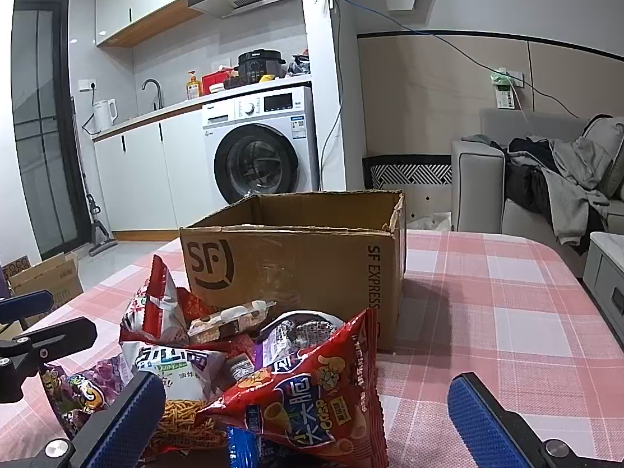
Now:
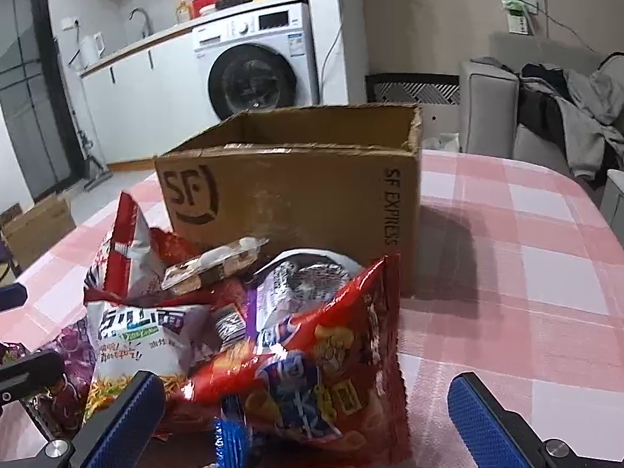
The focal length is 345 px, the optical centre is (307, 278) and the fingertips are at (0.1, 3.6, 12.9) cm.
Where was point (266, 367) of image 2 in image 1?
[281, 383]
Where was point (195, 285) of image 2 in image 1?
[214, 335]
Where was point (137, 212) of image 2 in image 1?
[167, 273]
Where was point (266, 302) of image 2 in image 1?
[270, 351]
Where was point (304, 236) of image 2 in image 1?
[302, 302]
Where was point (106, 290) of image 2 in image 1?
[144, 331]
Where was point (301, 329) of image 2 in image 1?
[308, 358]
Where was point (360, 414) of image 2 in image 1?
[349, 424]
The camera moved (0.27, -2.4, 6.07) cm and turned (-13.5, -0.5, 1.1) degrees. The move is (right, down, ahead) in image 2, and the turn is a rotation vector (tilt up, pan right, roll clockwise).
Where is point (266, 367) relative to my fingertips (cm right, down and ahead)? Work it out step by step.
Match in image 1: (281, 383)
Lens distortion: small
Without the rotation = (281, 383) rotated by (13.5, 0.5, -1.1) degrees = (286, 299)
Parallax in y = 299 - 367 = -68 px
Pixels from centre = 299 - 278 = 21 px
Depth = (focal length * move down - pixels from centre * move ahead) / parallax = (345 * (-2.4) - 21 * 6.07) / (-68) = (-828 - 127.47) / (-68) = -955.47 / (-68) = 14.1 cm
Right of the camera = (x - centre x) * depth / focal length = (266 - 307) * 14.1 / 345 = -1.7 cm
Down from the camera = (y - centre y) * depth / focal length = (367 - 278) * 14.1 / 345 = 3.6 cm
Offset = (right, down, depth) - fingertips = (-1.7, 3.6, 14.1) - (0.1, 3.6, 12.9) = (-1.8, 0.0, 1.2) cm
If I closed now, would that point be between the fingertips? maybe
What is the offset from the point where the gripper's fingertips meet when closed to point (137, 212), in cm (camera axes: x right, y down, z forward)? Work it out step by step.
Match in image 1: (167, 273)
Lens distortion: too large to triangulate
Depth by eye: about 26.7 cm
Right of the camera: about -14.6 cm
Down from the camera: about -5.7 cm
Offset = (right, down, depth) - fingertips = (-14.6, -5.7, 26.7) - (0.1, 3.6, 12.9) = (-14.7, -9.3, 13.8) cm
If I closed now, would that point be between the fingertips? no
